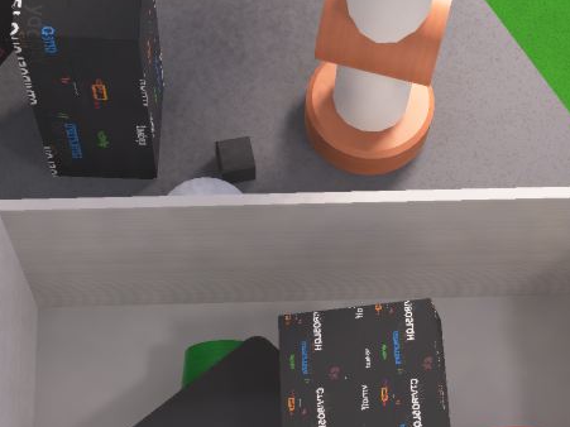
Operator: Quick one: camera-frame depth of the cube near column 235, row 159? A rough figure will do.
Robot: I'd estimate 37 inches.
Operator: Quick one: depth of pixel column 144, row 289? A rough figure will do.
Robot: I'd estimate 36 inches.
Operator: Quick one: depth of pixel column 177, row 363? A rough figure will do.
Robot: I'd estimate 36 inches.
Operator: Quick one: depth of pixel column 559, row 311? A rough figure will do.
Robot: I'd estimate 37 inches.
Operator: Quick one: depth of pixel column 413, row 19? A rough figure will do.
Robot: I'd estimate 32 inches.
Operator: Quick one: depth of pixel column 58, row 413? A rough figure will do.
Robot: I'd estimate 35 inches.
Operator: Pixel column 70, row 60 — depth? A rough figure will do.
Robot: Around 32 inches.
